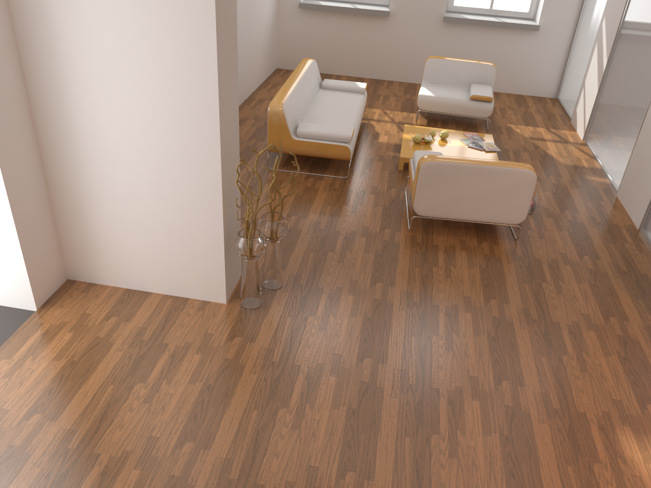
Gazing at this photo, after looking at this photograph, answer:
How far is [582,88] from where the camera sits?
283 inches

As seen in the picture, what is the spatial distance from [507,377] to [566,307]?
3.10 ft

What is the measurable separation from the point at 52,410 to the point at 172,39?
1996 mm

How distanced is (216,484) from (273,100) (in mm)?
3708

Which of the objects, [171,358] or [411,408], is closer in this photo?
[411,408]

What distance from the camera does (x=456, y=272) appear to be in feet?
13.8

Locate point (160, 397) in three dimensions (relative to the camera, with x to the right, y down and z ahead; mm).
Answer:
(-878, 817, 3001)

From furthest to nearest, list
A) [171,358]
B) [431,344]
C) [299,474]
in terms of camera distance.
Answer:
[431,344], [171,358], [299,474]

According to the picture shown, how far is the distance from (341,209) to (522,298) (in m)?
1.73

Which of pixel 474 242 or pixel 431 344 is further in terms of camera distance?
pixel 474 242

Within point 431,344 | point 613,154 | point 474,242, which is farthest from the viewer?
point 613,154

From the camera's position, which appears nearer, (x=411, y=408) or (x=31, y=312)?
(x=411, y=408)

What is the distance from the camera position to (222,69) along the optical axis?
118 inches

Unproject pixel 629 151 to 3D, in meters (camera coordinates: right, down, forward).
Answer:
(2.94, -0.89, 5.45)

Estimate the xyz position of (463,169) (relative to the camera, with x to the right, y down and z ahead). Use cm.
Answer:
(106, -57, 434)

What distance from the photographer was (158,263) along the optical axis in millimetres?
3641

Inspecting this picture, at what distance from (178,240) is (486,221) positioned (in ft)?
8.06

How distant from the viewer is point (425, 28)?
8.22 metres

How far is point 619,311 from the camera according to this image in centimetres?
392

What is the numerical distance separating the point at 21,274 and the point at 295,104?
314 centimetres

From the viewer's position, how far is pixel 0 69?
2938 mm

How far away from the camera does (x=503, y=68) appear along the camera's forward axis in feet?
27.3

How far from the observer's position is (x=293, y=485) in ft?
8.54
